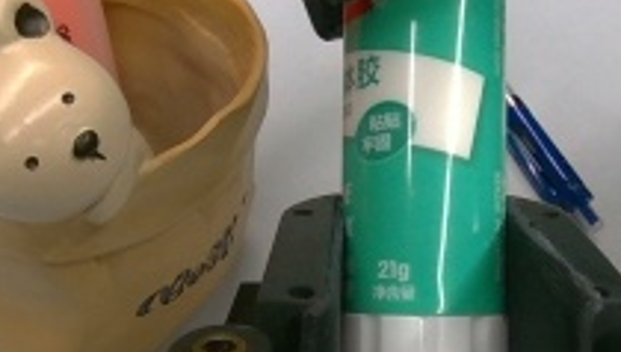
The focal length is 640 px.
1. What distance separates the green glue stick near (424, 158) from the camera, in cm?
That's 8.8cm.
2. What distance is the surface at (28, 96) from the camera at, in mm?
The surface at (28, 96) sits about 94mm away.
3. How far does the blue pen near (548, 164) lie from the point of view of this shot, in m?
Around 0.237m.
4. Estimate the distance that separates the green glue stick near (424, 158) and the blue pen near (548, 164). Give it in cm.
My estimate is 16.6cm.
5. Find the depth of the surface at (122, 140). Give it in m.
Around 0.103m.
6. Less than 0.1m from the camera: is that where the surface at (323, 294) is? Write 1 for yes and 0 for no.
1
